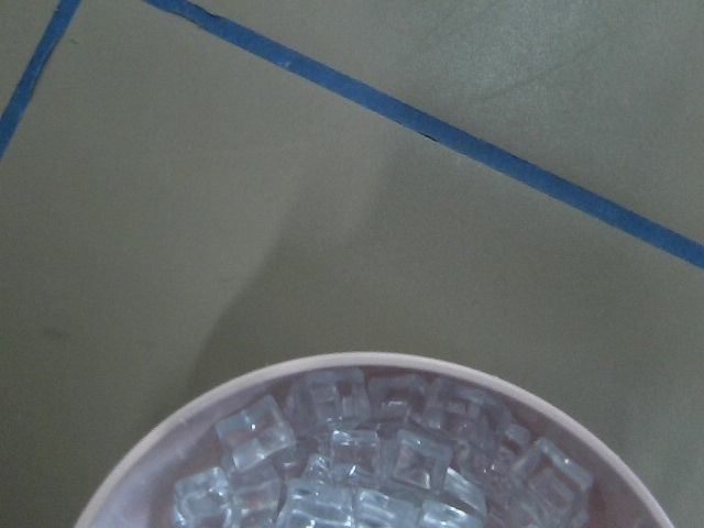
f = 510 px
In this image, the depth of the spot at <494, 318> is roughly 24.3 centimeters.
The camera sees the spot at <188, 347> at a depth of 25.0 centimeters.
The camera sees the spot at <124, 145> at a depth of 25.3 centimeters.
In the real scene, the spot at <279, 220> and the spot at <378, 62> are separated by 9.1 centimeters, point to point.
The vector from the spot at <188, 347> to the spot at <391, 138> has a length of 14.2 centimeters.
